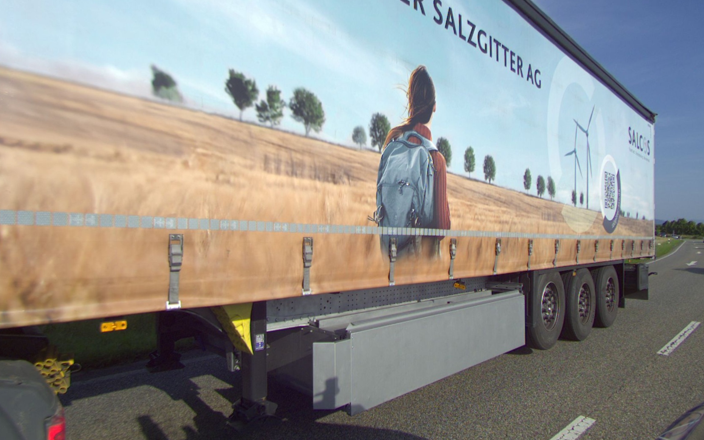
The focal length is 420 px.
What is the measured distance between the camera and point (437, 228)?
325 centimetres

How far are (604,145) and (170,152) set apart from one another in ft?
20.9

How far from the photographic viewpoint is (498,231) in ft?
13.4

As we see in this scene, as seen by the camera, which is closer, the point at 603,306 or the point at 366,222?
the point at 366,222

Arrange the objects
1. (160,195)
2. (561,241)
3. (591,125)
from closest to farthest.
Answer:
1. (160,195)
2. (561,241)
3. (591,125)

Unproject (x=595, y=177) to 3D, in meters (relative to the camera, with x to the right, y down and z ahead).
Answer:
(3.48, -0.58, 6.23)

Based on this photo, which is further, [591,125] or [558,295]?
[591,125]

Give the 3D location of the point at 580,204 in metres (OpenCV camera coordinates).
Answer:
(3.06, -0.19, 5.81)

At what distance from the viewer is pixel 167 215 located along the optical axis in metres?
1.85

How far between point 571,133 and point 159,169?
203 inches

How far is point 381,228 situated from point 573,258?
3494 mm

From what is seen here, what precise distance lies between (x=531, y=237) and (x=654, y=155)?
593 centimetres

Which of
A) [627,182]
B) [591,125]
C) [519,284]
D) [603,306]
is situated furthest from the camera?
[627,182]

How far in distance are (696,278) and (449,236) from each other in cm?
1584

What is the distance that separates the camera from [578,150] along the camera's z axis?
578 centimetres

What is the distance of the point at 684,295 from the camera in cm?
1085

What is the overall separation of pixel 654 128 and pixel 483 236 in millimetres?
7106

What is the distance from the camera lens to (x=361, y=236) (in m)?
3.16

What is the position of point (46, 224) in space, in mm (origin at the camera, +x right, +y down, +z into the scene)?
(-1170, 14, 1557)

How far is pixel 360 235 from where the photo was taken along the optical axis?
9.97ft

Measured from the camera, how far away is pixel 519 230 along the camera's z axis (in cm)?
445

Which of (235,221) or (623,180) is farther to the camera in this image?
(623,180)

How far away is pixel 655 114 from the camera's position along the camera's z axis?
29.4 feet
